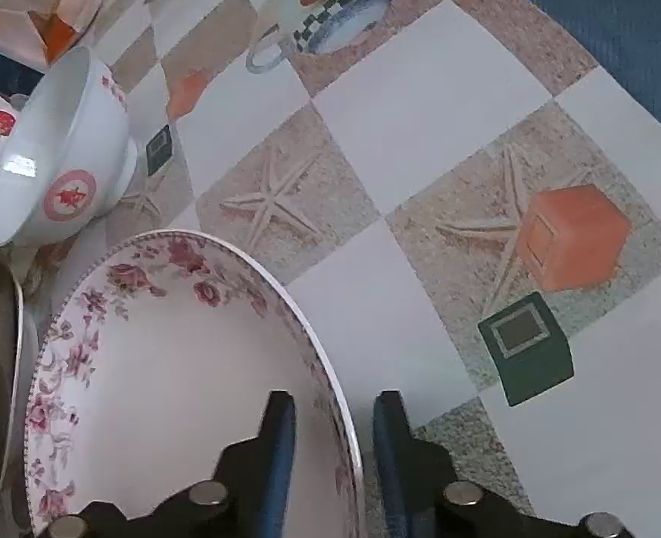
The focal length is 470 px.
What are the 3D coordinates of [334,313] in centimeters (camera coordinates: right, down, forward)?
(0.1, 1.4, 14.3)

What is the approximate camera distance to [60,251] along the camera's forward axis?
0.840 feet

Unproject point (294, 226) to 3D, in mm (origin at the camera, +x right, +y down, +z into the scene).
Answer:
(-13, -15, 160)

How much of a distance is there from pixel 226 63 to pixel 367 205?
0.122 metres

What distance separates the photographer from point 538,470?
0.100 m

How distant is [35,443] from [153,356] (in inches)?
3.27

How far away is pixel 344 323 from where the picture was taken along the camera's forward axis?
5.53 inches

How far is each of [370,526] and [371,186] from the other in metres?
0.104

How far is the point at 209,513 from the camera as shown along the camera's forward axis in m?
0.072

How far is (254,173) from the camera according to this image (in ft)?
0.582

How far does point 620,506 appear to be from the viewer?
0.086 m

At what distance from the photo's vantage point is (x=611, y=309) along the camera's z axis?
0.101 metres

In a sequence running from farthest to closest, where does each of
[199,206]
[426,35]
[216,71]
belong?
[216,71] > [199,206] > [426,35]

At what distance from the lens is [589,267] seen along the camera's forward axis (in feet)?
0.349

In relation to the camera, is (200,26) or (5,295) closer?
(5,295)

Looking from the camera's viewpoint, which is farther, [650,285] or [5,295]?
[5,295]

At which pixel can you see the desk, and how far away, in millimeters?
(473, 173), 130 millimeters

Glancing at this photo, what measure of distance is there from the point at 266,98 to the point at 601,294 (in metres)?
0.149
